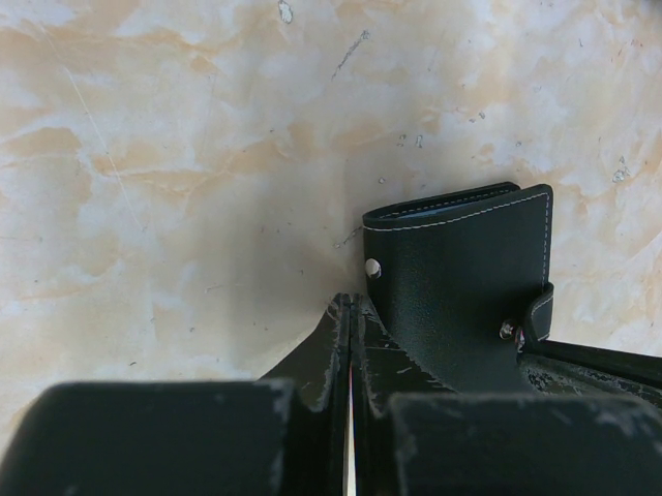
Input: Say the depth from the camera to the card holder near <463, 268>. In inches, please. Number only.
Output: 5.9
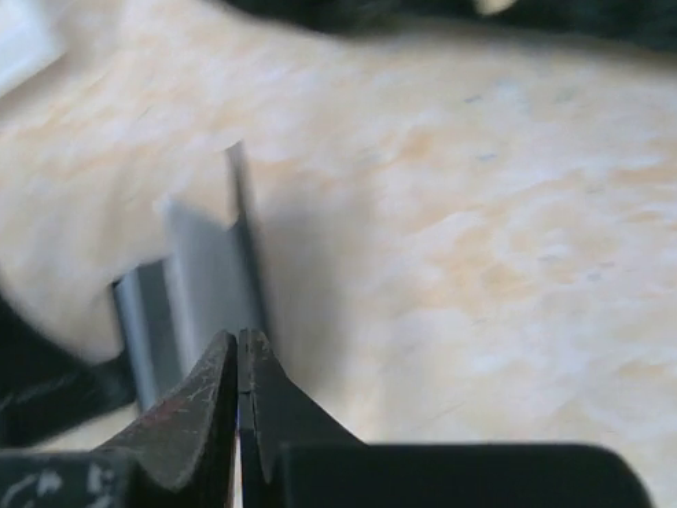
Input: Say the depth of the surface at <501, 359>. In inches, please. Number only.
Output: 11.1
